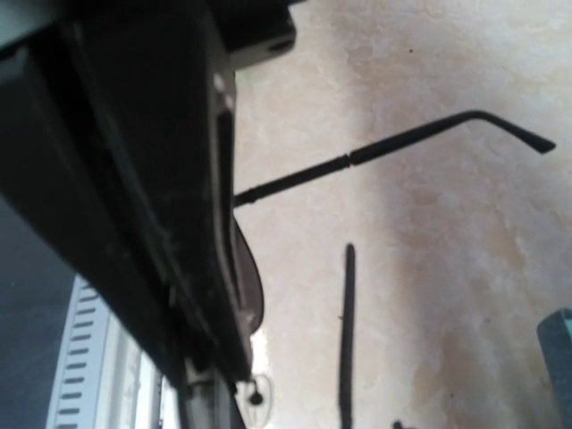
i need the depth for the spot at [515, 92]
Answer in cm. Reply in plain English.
The distance from the camera to the spot at [515, 92] is 35.8 centimeters.
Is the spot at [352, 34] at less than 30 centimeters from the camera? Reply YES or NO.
NO
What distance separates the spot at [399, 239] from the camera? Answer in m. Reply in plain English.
In camera coordinates, the spot at [399, 239] has a depth of 0.299 meters.
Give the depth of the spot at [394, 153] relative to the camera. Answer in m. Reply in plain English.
In camera coordinates, the spot at [394, 153] has a depth of 0.349 meters.
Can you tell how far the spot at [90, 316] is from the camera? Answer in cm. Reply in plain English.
Seen from the camera, the spot at [90, 316] lies at a depth of 32.1 centimeters.
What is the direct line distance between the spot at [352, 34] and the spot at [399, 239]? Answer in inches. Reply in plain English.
Going straight from the spot at [352, 34] to the spot at [399, 239] covers 10.9 inches.
